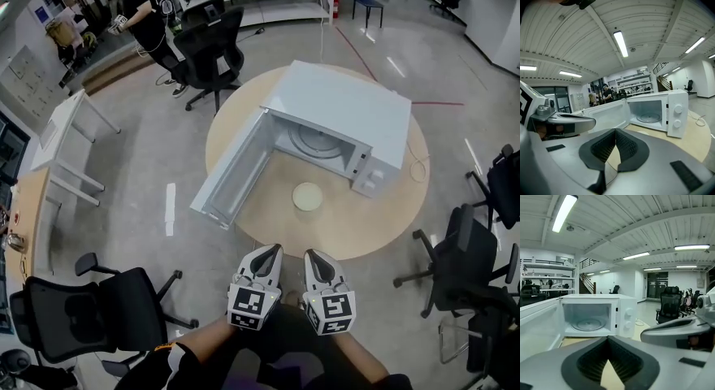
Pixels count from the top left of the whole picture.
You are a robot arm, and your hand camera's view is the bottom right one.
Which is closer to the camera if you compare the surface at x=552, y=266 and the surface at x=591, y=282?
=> The surface at x=552, y=266
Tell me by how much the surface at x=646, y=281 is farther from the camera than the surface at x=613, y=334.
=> Around 5.35 metres
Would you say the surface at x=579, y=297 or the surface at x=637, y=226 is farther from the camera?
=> The surface at x=637, y=226
